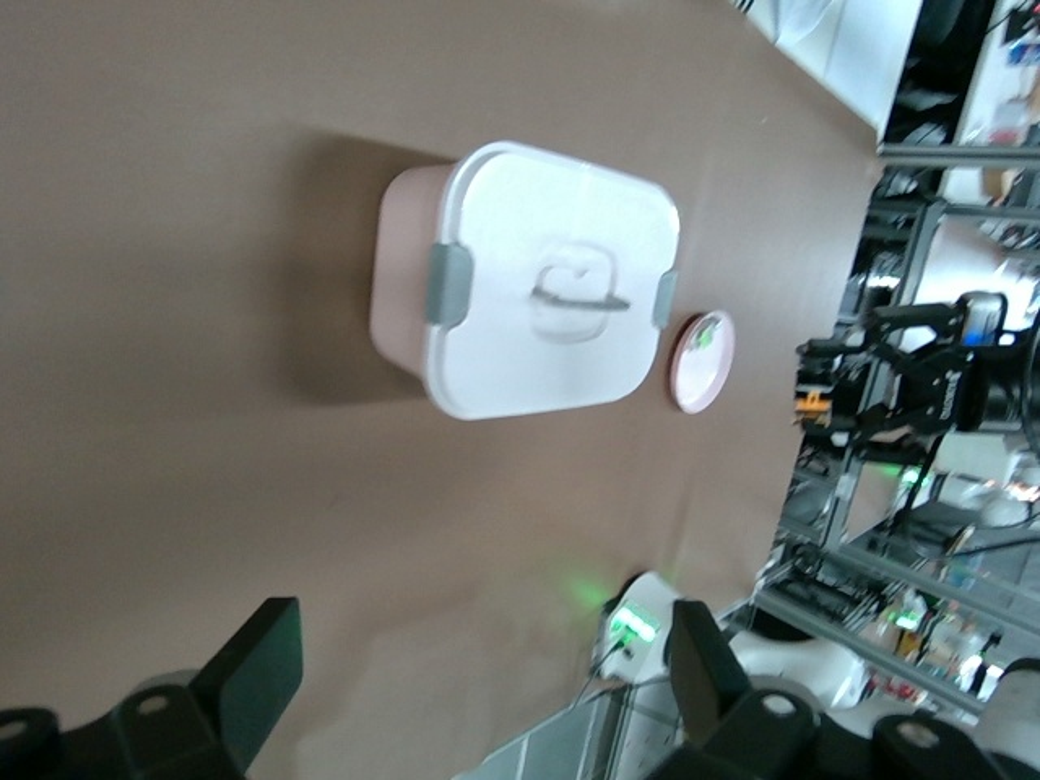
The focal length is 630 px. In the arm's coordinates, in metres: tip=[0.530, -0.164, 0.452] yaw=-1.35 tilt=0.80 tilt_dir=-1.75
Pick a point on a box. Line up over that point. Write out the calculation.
Box: at (520, 228)
Spot straight below the gripper: (96, 329)
Offset right in the image ≈ 0.300 m
Offset up in the image ≈ 0.057 m
Image right, in the arm's axes = (cos(yaw), sin(yaw)) = (cos(-1.35), sin(-1.35)) = (0.219, -0.976)
Image up, in the arm's axes = (-sin(yaw), cos(yaw)) = (0.976, 0.219)
Move = offset right × image right + offset up × image up = 0.300 × (0.219, -0.976) + 0.057 × (0.976, 0.219) = (0.121, -0.280) m
Goal = tip + move = (0.530, -0.164) + (0.121, -0.280) = (0.651, -0.444) m
Distance to move = √(0.121² + (-0.280)²) = 0.305 m
Lined up to begin with (within 0.02 m)? 0.305 ≥ 0.02, so no
